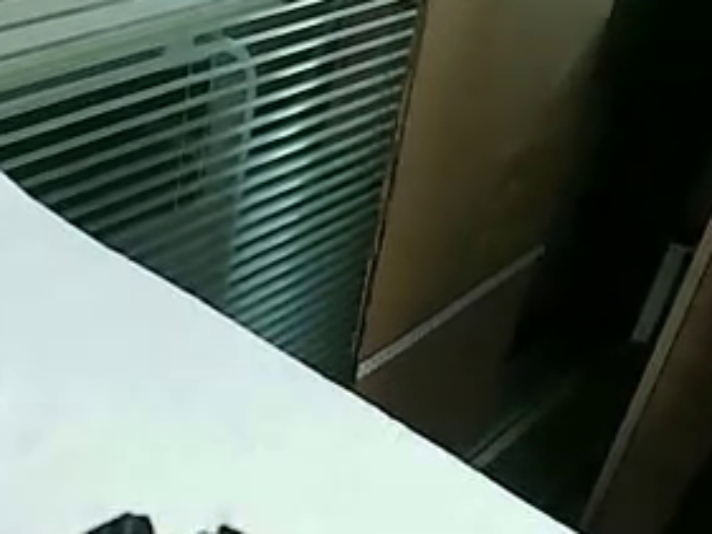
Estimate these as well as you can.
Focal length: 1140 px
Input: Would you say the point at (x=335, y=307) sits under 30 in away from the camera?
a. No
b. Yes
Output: a
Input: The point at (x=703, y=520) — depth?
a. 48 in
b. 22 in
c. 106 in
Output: a
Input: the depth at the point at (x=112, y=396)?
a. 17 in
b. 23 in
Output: b
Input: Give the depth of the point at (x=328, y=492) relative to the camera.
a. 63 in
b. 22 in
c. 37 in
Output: b
